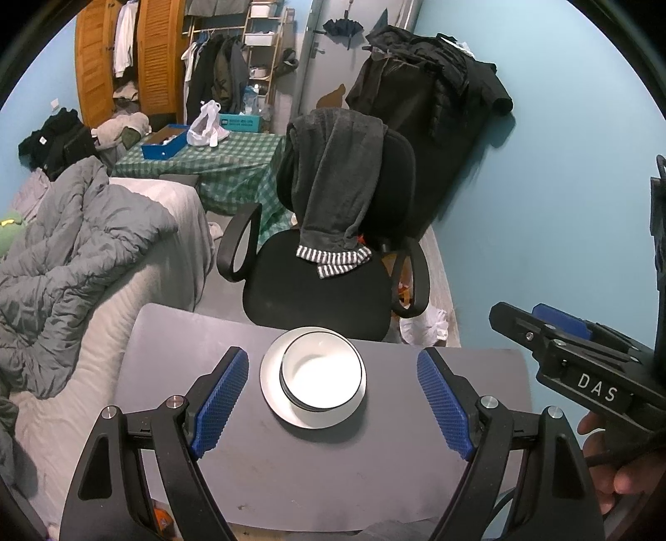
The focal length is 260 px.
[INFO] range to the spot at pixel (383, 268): 34 in
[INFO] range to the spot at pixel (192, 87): 50 in
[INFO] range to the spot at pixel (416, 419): 16 in
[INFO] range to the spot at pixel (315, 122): 25 in
